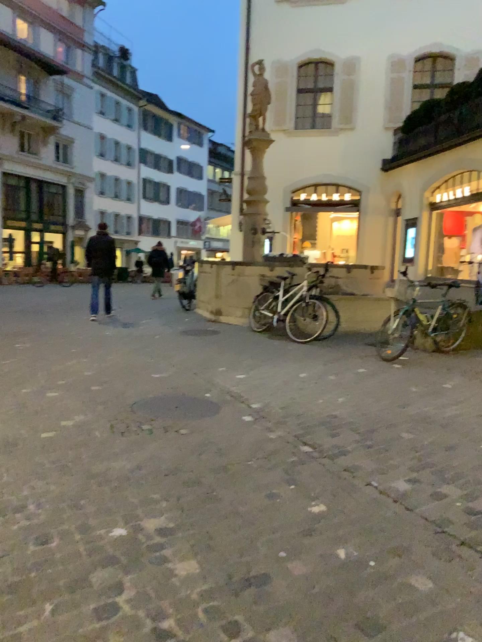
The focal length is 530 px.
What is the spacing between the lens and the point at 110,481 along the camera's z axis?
9.65ft

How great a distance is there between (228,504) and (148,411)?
169 centimetres

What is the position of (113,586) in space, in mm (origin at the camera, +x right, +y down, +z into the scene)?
(-485, 1043, 2029)

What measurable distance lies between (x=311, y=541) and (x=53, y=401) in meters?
2.73

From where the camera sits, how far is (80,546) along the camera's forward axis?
2.29 metres

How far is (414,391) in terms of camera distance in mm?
4980

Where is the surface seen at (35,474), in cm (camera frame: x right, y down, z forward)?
(-115, 90, 299)

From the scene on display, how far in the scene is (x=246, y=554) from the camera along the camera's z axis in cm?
229

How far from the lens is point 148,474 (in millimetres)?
3072

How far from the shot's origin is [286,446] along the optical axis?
3.65m

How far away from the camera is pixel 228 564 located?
2.21 metres

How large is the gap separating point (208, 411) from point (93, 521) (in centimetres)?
194

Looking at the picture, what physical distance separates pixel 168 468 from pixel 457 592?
5.49 feet

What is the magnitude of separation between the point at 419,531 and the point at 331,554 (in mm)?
516

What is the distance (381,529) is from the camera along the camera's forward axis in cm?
257

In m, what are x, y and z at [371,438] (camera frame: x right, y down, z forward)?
(0.95, 0.90, 3.83)

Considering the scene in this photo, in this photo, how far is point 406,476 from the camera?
3203mm
